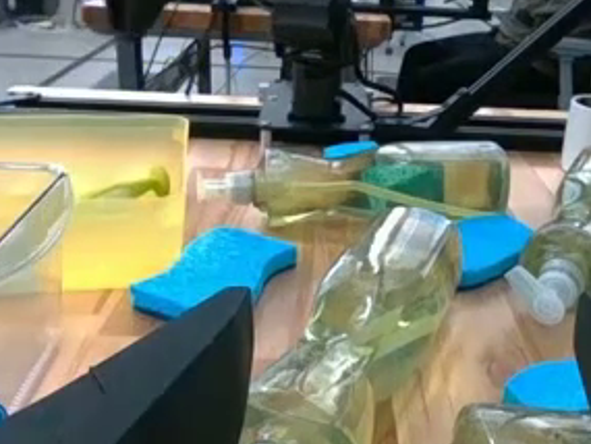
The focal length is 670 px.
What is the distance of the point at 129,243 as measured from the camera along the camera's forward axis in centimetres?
47.5

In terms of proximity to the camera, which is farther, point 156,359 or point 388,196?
point 388,196

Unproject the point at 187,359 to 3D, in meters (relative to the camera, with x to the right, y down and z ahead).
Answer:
(-0.012, 0.016, 0.080)

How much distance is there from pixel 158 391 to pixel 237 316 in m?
0.025

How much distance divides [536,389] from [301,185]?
27.5 centimetres

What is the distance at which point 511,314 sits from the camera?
18.42 inches

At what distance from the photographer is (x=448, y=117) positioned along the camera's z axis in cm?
81.3

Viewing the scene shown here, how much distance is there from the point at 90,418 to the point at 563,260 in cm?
41.3

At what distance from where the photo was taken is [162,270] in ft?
1.606

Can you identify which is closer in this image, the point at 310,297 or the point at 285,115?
the point at 310,297

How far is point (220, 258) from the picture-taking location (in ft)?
1.572

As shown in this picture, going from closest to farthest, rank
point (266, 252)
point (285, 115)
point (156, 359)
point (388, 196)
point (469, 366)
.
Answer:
point (156, 359), point (469, 366), point (266, 252), point (388, 196), point (285, 115)

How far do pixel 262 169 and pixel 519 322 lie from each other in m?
0.256

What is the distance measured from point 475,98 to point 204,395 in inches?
30.90

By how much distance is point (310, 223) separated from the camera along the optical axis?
58.1cm

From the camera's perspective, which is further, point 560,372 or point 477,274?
point 477,274

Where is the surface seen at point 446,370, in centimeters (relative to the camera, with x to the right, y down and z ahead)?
(9.4, 9.2, 41.1)

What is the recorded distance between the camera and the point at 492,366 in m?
0.415

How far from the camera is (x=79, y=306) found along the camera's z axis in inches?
17.96

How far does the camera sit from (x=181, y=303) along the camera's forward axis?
0.427 metres

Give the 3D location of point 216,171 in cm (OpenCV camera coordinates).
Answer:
(-8.1, -5.4, 71.7)

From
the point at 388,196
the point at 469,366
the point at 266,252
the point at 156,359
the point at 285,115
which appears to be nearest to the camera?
the point at 156,359

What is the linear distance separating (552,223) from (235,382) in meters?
0.416
